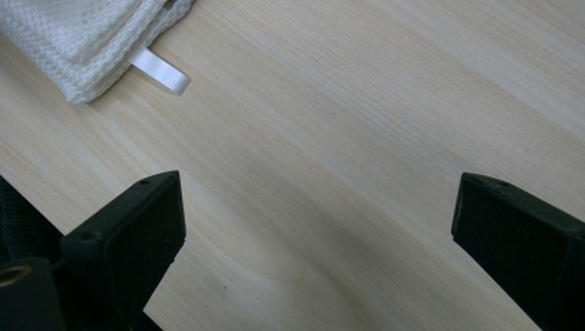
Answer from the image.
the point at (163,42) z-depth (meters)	0.161
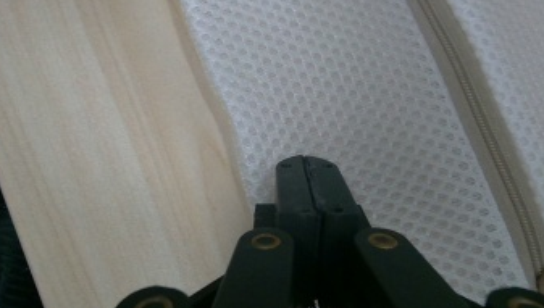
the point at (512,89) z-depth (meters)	0.116
